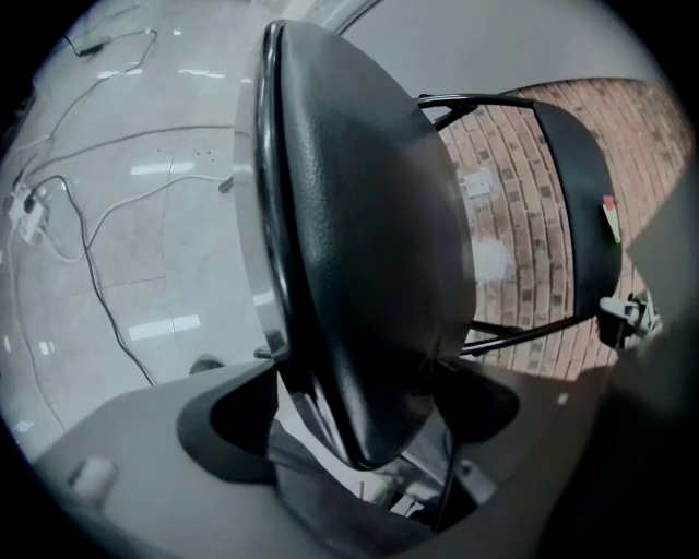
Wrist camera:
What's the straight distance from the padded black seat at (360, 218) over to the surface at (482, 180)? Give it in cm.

69.0 centimeters

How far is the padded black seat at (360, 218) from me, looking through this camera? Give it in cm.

7.2 centimeters

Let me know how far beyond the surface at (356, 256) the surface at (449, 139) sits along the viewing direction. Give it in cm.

42.1 centimeters

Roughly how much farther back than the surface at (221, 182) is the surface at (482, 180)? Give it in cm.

14.2 centimeters

